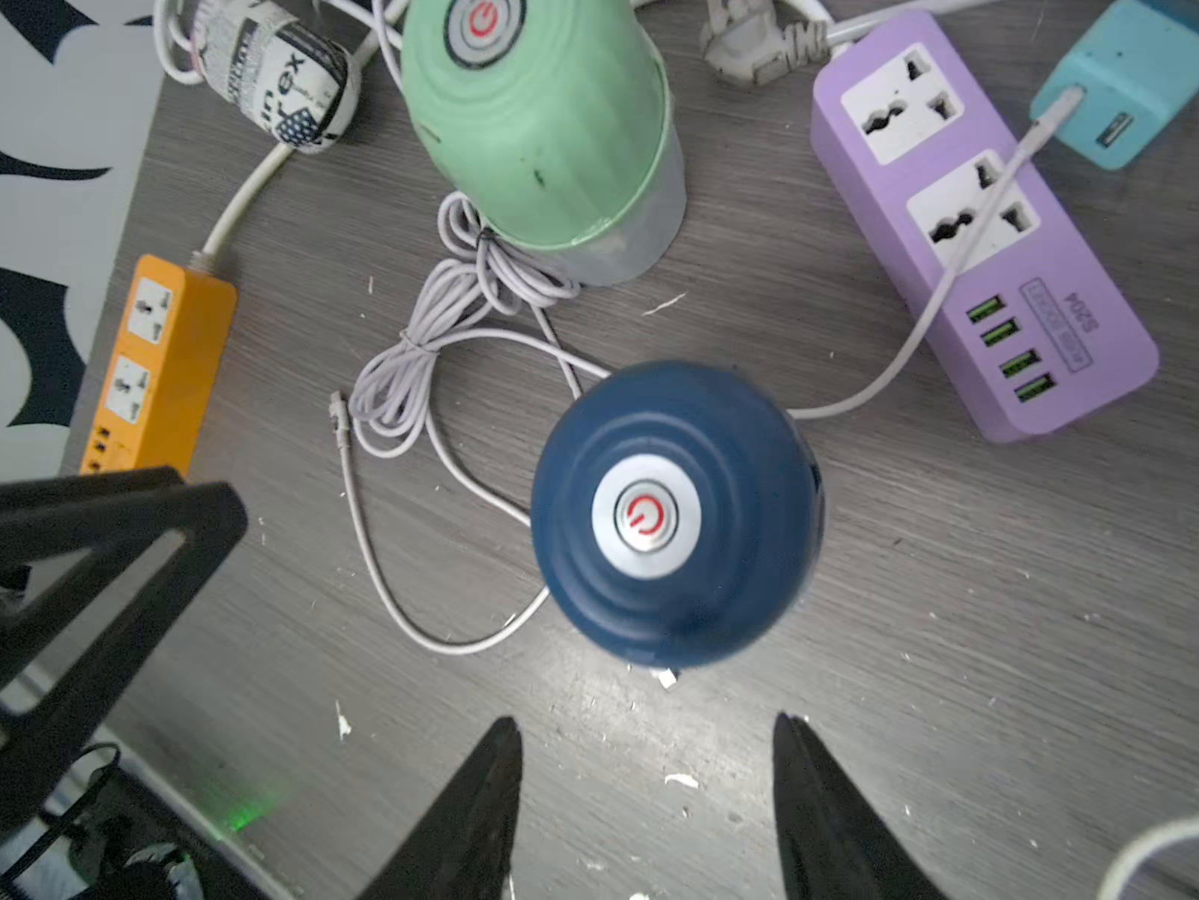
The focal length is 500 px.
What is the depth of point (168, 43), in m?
0.359
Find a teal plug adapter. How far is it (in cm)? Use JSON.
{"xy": [1155, 48], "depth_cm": 17.0}
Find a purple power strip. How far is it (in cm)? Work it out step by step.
Position in the image: (1045, 348)
Endpoints: (848, 52), (1085, 414)
Size in the image = √((1085 − 848)² + (414 − 52)²) = 433 px
Real size ≈ 15.5 cm
Distance = focal length × real size / size in the image = 500 × 15.5 / 433 = 17.9 cm
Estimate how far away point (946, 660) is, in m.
0.208
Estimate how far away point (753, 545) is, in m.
0.122
